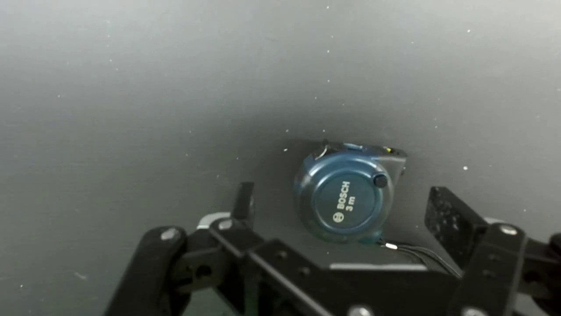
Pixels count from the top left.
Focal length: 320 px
Prompt: Distance of point x=116, y=257 from the lens?
Response: 24.9 centimetres

Prompt: Distance of point x=524, y=70 from the lens?
Response: 19.7 centimetres

Prompt: Distance of the thin black strap at x=411, y=249 from the lens?
Response: 23.6 centimetres

Prompt: Distance of the small white clasp at x=392, y=246 from the lens?
Response: 23.6 centimetres

Prompt: Distance of the dark tabletop at x=132, y=109 from the lens?
Response: 21.3 centimetres

Prompt: Distance of the tape at x=346, y=193 from the lens?
Response: 18.9 centimetres

